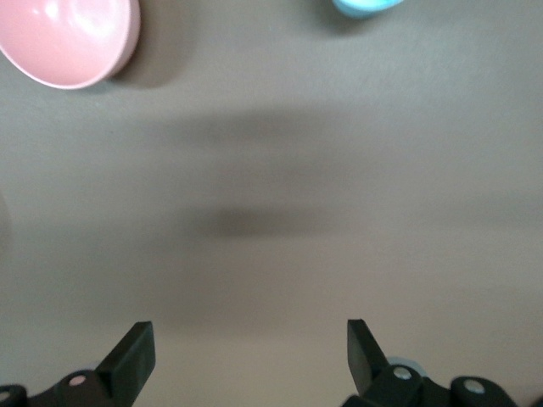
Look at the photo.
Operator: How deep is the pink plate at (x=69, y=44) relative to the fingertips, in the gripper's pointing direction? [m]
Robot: 0.179m
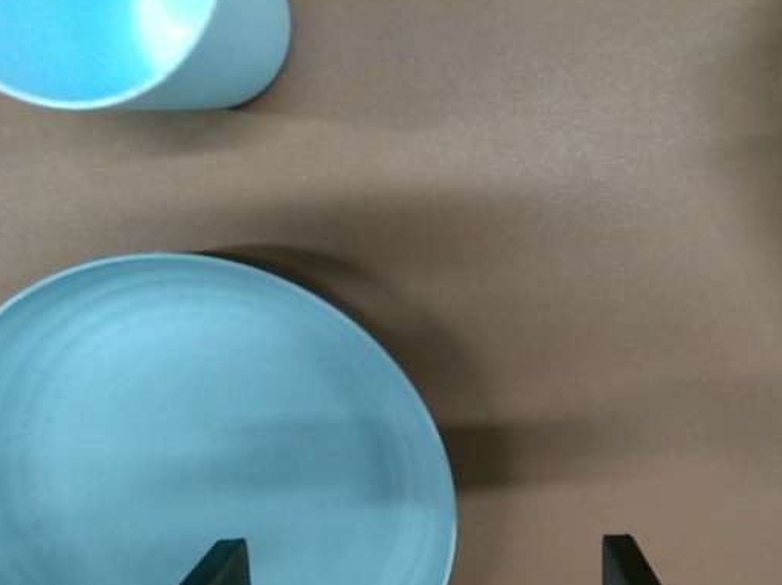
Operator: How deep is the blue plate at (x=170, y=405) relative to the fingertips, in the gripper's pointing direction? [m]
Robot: 0.080m
